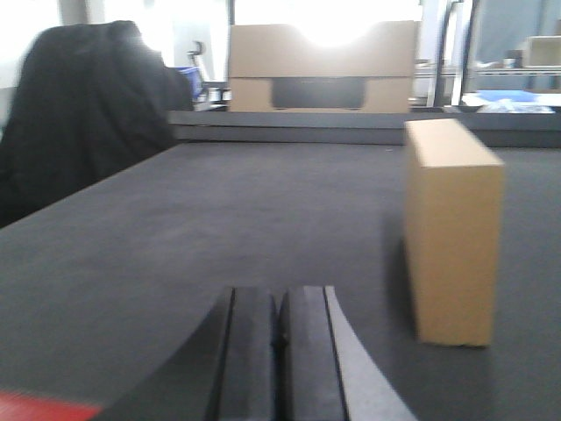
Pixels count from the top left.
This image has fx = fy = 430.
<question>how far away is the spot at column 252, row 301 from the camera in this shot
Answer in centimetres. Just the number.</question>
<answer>10</answer>
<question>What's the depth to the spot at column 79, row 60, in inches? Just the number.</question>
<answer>51</answer>
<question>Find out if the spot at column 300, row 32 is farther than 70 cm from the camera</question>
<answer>yep</answer>
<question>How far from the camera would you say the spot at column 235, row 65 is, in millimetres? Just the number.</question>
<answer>1138</answer>
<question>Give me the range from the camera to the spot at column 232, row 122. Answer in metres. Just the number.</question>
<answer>1.16</answer>
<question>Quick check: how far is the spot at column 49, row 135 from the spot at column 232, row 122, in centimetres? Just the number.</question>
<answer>62</answer>
